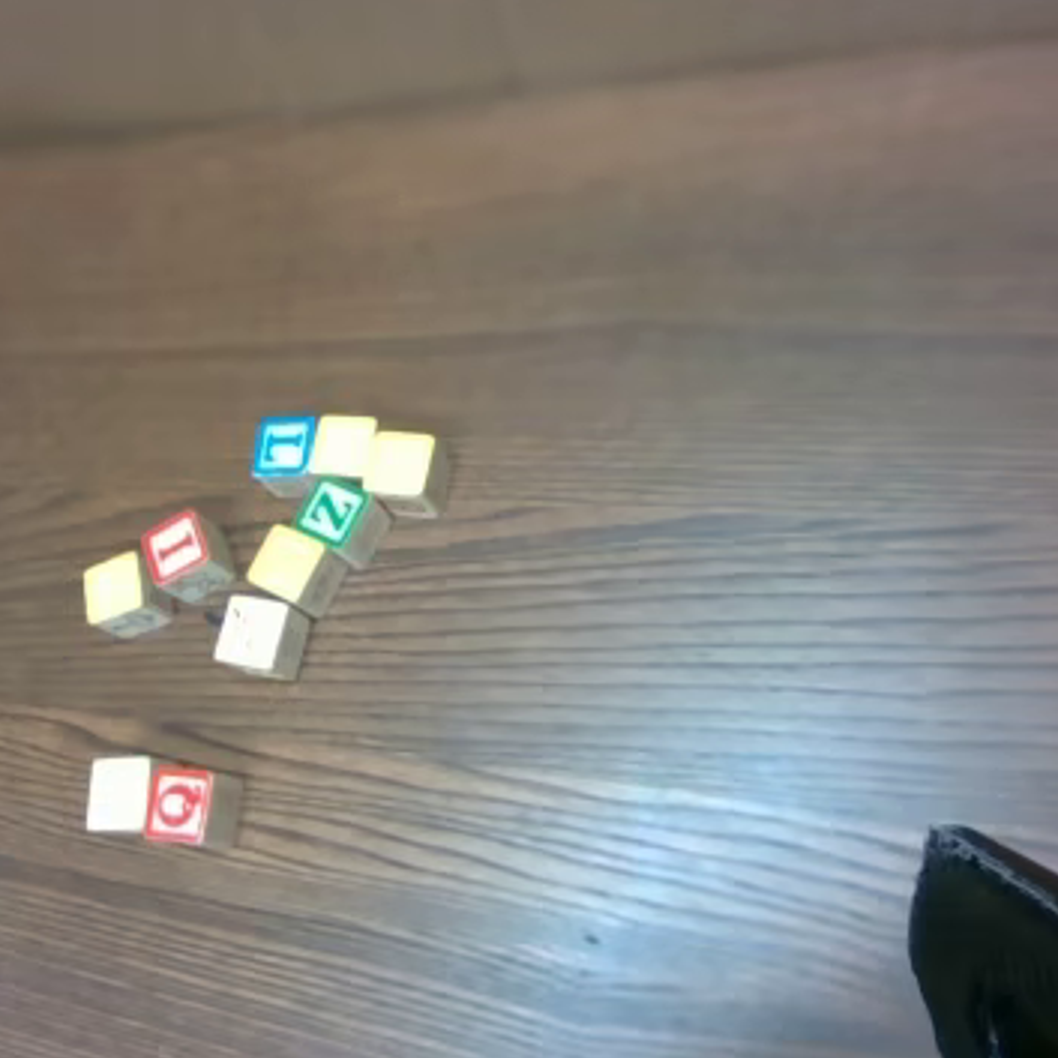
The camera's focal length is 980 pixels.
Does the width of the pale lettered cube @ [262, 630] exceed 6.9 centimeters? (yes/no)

no

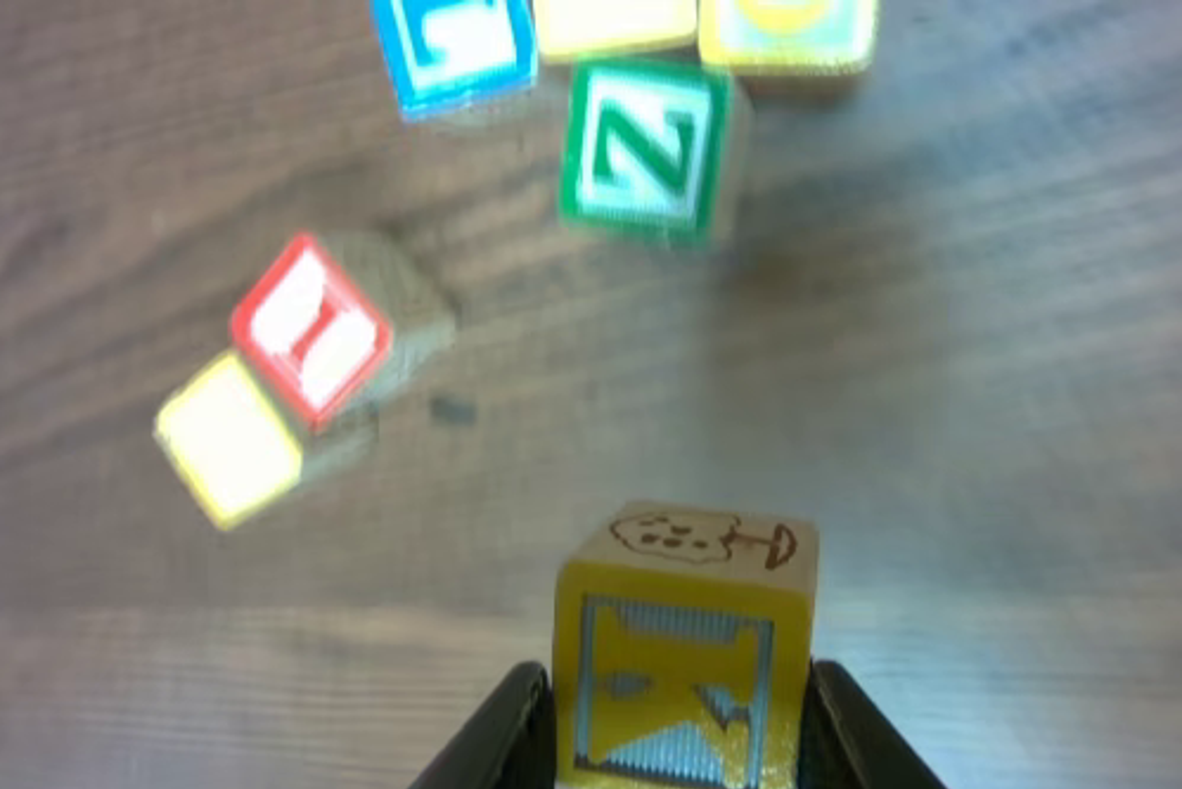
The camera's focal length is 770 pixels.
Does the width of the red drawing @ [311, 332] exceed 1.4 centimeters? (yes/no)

yes

